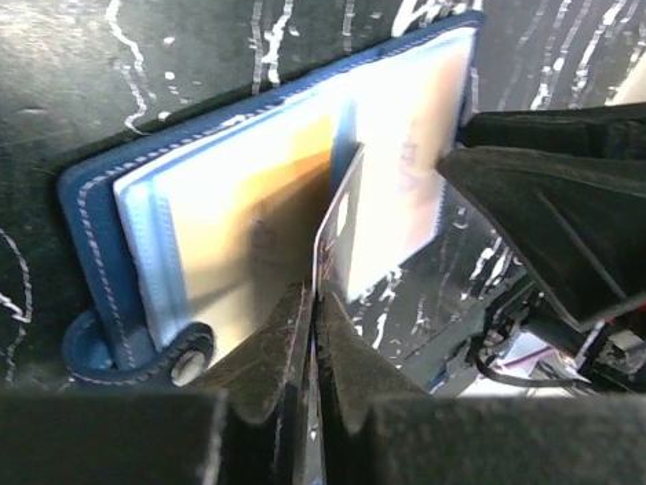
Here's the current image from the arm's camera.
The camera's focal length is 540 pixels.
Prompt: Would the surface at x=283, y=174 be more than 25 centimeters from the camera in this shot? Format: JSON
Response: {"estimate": false}

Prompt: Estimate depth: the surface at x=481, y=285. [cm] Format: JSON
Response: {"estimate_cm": 38.3}

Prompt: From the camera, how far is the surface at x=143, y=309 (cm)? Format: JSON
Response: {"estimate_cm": 13.8}

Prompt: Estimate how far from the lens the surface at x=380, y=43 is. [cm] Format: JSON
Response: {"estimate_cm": 16.4}

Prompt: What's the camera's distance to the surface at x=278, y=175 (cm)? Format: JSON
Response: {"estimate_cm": 14.9}

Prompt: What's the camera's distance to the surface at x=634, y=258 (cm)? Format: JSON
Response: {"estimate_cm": 17.9}

